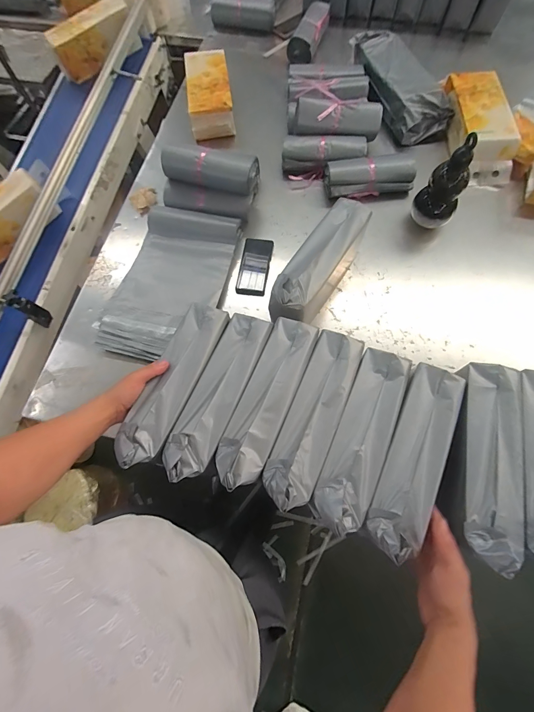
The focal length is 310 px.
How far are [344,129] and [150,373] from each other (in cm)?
86.0

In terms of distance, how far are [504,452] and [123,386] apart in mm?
665

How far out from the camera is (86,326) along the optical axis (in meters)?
0.770

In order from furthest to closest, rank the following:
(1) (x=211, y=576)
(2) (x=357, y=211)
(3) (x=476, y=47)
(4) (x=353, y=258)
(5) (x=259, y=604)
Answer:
(3) (x=476, y=47)
(4) (x=353, y=258)
(2) (x=357, y=211)
(5) (x=259, y=604)
(1) (x=211, y=576)

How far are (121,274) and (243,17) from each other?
1.133 metres

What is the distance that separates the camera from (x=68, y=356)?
752mm

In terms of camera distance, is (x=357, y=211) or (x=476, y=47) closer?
(x=357, y=211)

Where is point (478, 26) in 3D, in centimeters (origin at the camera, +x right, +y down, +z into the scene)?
(77.2, -120.5, 115.0)

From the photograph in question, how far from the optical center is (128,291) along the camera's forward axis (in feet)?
2.588

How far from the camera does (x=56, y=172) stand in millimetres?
978

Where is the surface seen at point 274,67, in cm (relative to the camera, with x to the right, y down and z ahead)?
(2.6, -108.6, 118.3)

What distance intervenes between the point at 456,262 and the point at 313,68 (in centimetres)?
76.0

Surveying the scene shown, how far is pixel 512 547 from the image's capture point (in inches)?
18.21

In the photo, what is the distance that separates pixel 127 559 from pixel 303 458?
0.952 feet

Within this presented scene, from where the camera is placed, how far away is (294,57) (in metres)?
1.111

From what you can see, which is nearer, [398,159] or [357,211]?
[357,211]

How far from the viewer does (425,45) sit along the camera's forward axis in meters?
1.194

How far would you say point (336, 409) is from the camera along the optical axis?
0.549m

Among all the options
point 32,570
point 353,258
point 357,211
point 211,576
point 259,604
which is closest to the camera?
point 32,570

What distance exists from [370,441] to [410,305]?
404mm

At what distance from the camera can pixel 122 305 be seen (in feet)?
2.525

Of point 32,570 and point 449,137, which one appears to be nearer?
point 32,570

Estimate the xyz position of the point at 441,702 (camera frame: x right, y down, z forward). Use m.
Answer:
(0.189, 0.376, 0.341)
